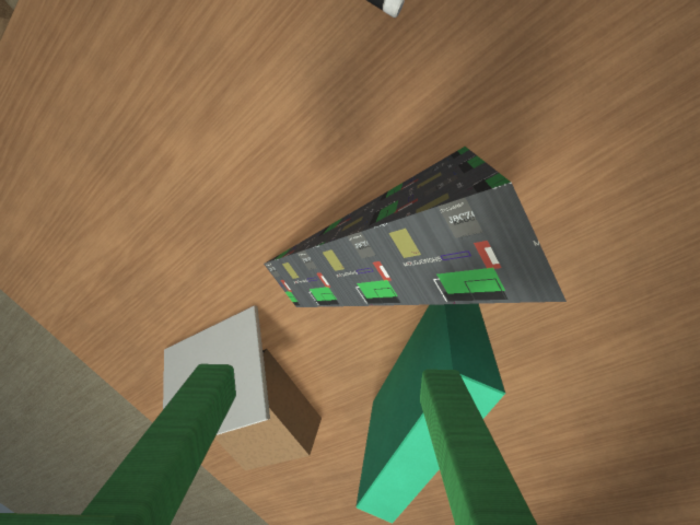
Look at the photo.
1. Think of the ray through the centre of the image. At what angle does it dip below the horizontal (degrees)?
63°.
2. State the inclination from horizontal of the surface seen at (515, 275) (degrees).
33°.
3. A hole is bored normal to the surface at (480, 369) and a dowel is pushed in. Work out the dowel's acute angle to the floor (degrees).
0°.
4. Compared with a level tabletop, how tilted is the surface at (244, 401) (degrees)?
45°.
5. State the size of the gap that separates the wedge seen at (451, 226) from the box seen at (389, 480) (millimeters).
33 mm.
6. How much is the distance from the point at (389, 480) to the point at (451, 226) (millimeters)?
174 mm.
